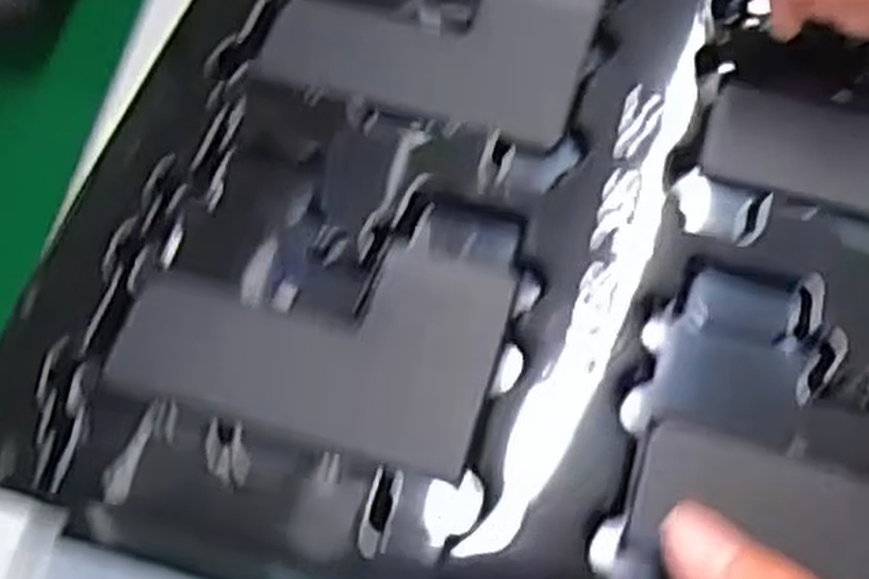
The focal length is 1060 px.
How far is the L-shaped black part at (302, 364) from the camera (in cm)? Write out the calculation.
Endpoints: (140, 294), (490, 389)
Real size ≈ 9.5 cm
Apparent size = √((490 − 140)² + (389 − 294)²) = 363 px
Distance from the camera = focal length × real size ÷ apparent size = 1060 × 9.5 ÷ 363 = 27.7 cm
